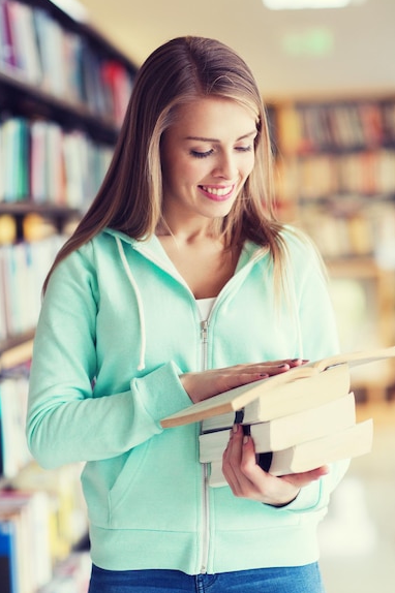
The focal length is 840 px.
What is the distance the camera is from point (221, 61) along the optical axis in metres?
1.23

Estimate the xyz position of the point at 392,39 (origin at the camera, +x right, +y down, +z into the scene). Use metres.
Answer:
(1.15, -1.52, 4.95)

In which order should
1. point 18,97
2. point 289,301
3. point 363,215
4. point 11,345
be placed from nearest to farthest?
point 289,301
point 11,345
point 18,97
point 363,215

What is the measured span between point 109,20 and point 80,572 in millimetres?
2832

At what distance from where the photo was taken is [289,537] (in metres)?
1.20

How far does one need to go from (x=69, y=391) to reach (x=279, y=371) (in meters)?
0.31

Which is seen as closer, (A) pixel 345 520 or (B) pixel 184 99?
(B) pixel 184 99

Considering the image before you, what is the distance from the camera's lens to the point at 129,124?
1.25 metres

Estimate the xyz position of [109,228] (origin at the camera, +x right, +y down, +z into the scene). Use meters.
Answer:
(-0.13, -0.10, 1.27)

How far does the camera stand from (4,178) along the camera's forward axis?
2.55 m

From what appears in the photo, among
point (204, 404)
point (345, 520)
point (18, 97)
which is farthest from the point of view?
point (345, 520)

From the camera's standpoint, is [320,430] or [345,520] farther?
[345,520]

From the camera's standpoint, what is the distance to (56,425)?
114 cm

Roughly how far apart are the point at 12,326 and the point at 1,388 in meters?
0.25

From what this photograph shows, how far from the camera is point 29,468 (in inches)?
107

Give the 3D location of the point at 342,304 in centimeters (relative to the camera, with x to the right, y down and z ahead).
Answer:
(114, 6, 657)

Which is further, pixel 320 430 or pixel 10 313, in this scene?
pixel 10 313

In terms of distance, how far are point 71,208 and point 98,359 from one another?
2.19m

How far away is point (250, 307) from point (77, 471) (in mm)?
2107

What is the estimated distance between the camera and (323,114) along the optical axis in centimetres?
657

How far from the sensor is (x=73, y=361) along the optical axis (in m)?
1.18

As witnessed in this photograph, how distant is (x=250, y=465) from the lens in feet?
3.44

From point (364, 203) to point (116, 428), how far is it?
575cm
